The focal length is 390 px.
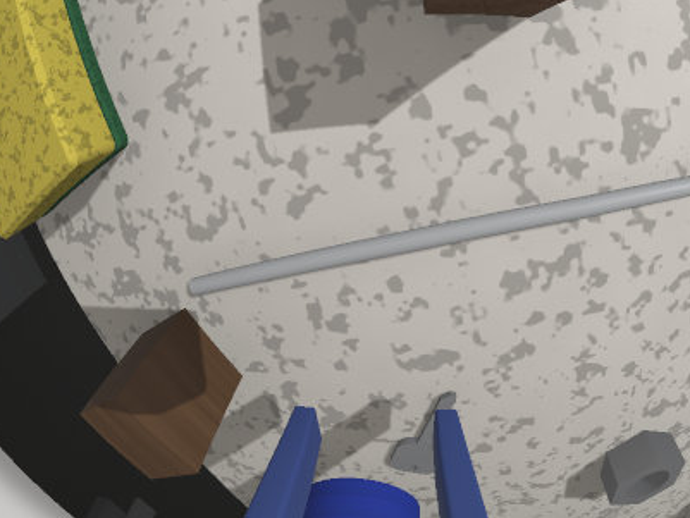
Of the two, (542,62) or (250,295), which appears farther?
(250,295)

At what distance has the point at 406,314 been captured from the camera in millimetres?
122

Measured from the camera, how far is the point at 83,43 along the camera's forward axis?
9.3cm

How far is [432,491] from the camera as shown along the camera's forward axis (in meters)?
0.169

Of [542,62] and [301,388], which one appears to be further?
[301,388]

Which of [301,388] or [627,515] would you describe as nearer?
[301,388]

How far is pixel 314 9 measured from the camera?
86 millimetres

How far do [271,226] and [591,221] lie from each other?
9.6cm

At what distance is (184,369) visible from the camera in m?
0.124

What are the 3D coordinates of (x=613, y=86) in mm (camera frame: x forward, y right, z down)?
(80, 70, -48)

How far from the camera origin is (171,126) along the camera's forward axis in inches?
4.19

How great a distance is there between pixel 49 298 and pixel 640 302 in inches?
67.55

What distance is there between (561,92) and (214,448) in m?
0.211

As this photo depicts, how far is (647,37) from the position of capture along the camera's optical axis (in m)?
0.071

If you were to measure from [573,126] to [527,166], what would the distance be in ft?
0.058

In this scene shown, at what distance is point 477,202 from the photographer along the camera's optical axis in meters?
0.102

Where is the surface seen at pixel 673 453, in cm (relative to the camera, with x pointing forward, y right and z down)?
(11.8, 15.2, 9.2)
